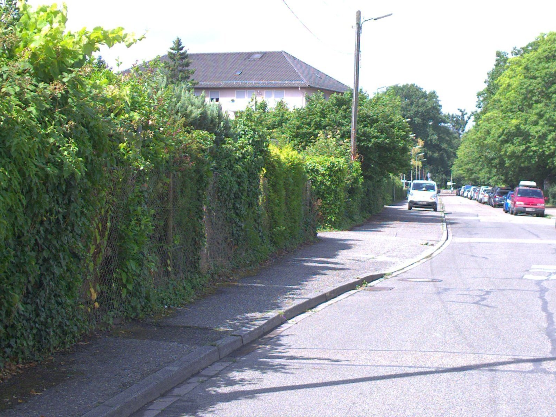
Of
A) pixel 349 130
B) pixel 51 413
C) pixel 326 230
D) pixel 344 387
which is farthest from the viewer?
pixel 349 130

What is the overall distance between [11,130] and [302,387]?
10.6 feet

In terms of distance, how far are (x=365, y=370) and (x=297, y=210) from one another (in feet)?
51.3

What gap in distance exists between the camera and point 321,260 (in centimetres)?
2328

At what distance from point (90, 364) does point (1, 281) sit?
2.39 m

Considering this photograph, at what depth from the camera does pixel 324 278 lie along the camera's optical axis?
19138 millimetres

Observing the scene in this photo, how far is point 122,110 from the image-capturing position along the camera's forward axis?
34.4 ft

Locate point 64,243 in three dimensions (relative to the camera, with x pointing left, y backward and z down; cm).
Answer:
(169, -940, 27)

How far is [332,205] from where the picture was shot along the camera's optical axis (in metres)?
36.6

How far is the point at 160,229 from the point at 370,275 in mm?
8491

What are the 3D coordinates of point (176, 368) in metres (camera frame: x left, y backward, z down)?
(0.81, -9.47, 1.26)

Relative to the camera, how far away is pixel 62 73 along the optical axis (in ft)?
29.5

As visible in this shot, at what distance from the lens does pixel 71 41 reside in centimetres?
893

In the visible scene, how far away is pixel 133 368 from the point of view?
30.6 ft

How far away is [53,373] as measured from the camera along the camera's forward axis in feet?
29.3

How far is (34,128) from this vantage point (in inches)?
312

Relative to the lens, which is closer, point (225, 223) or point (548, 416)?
point (548, 416)

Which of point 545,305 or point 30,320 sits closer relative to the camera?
point 30,320

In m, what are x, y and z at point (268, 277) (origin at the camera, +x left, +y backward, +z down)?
(0.15, -18.49, 1.06)

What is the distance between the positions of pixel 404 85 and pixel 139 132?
149 feet

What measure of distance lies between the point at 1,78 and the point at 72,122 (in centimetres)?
61

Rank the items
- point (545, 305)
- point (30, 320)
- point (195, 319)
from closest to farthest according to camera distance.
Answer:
point (30, 320) < point (195, 319) < point (545, 305)

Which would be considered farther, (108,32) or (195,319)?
(195,319)
